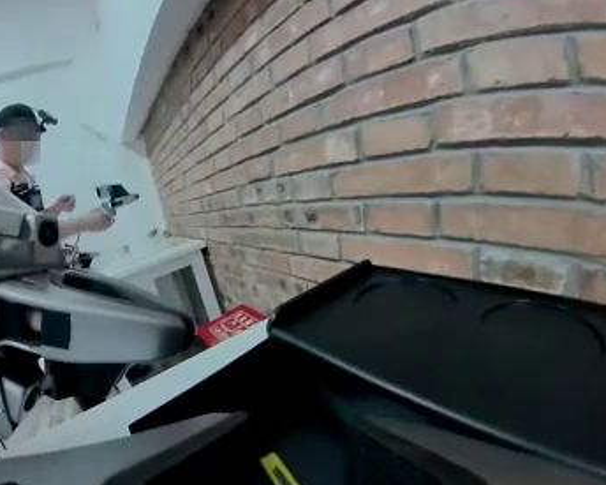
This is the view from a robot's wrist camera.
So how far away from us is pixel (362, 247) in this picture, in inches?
It's roughly 17.6 in from the lens.

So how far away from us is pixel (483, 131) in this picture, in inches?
It's roughly 10.3 in from the lens.

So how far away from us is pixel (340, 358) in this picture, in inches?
It's roughly 5.9 in from the lens.

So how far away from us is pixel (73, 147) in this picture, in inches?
It's roughly 50.4 in from the lens.

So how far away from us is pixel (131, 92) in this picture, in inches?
It's roughly 36.0 in from the lens.

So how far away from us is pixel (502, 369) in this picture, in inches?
It's roughly 4.3 in from the lens.

